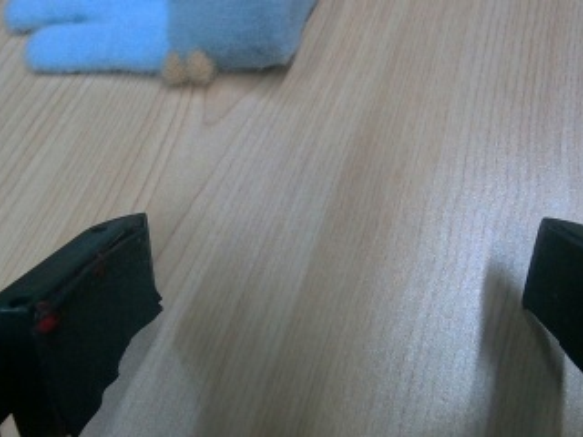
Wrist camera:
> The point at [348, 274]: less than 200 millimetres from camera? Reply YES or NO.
YES
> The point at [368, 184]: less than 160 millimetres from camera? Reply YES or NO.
YES
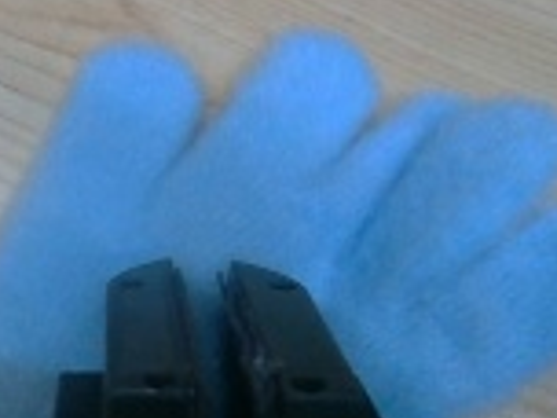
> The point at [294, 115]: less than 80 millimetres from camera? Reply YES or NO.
NO
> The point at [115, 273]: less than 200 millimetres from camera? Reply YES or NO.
YES
